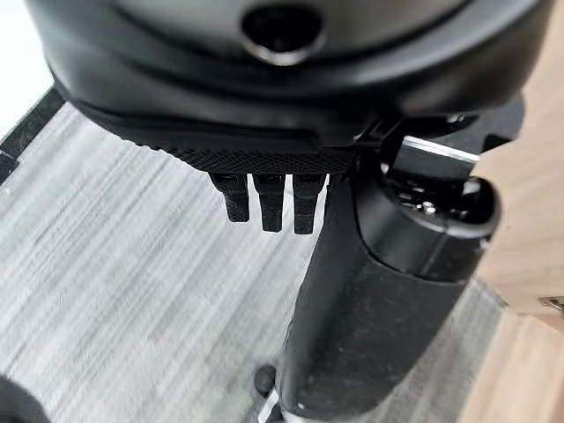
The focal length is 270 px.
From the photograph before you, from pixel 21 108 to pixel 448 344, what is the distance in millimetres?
1109

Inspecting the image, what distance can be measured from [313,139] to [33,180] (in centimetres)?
82.3

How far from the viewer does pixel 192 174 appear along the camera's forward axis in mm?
641

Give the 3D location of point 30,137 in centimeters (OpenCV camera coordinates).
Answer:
(-64.3, -20.6, 64.7)

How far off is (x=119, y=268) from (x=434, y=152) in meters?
0.68

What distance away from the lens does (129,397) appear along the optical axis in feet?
1.75

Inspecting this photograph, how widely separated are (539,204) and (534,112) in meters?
0.13

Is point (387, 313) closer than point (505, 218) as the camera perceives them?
Yes

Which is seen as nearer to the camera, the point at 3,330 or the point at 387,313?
the point at 387,313

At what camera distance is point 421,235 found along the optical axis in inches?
2.07

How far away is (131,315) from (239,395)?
278 millimetres

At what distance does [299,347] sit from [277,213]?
0.373ft

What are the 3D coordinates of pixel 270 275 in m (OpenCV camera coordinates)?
(-0.055, 0.117, 0.594)

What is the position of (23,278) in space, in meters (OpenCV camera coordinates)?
(-0.580, 0.120, 0.569)

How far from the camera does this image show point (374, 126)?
55mm

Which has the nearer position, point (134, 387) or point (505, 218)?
point (505, 218)

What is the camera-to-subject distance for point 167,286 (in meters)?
0.58

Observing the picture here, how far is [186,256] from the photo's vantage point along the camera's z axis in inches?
23.52

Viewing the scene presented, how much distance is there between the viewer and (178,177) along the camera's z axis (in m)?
0.64

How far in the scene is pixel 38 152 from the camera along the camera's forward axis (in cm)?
62.8

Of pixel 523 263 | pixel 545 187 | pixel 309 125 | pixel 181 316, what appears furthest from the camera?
pixel 181 316

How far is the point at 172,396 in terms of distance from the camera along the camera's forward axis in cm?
53.6

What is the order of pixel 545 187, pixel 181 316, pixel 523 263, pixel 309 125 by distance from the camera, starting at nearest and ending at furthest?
pixel 309 125 < pixel 545 187 < pixel 523 263 < pixel 181 316
